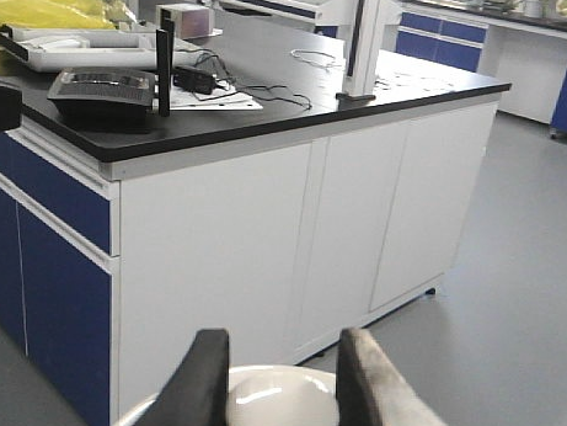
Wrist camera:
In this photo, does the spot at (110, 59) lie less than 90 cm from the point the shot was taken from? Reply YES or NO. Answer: NO
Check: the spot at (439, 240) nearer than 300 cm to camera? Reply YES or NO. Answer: YES
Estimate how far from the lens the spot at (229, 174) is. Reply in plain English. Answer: I'd estimate 127 cm.
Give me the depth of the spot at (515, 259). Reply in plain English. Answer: Roughly 264 cm from the viewpoint.
